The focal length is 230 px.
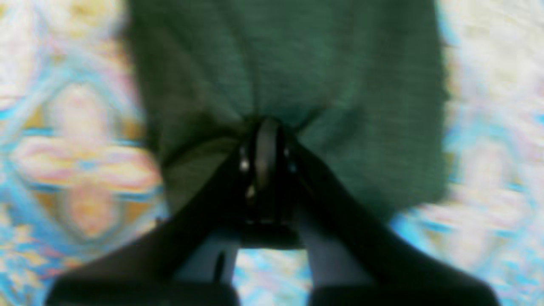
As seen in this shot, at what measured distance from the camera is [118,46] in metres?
0.12

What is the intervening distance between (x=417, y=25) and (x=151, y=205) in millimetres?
187

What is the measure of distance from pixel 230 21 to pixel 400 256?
0.12 meters

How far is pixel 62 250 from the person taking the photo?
0.14 metres

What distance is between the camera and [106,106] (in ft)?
0.43

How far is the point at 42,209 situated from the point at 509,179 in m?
0.30

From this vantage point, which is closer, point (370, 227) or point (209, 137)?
point (370, 227)

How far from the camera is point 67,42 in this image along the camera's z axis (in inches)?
4.83

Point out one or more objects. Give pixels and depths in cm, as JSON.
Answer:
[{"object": "T-shirt", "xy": [348, 85], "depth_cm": 12.8}]

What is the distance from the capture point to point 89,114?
13.0cm

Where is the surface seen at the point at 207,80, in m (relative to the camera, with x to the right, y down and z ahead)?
(-0.034, -0.038, 0.122)

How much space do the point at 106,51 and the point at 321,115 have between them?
0.12 meters

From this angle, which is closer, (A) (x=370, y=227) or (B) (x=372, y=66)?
(A) (x=370, y=227)

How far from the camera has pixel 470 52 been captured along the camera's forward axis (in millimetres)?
138

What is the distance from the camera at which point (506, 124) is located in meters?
0.15

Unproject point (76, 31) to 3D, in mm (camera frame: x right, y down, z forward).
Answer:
(-104, -65, 122)

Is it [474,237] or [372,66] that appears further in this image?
[474,237]

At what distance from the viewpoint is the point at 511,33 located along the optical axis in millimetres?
138
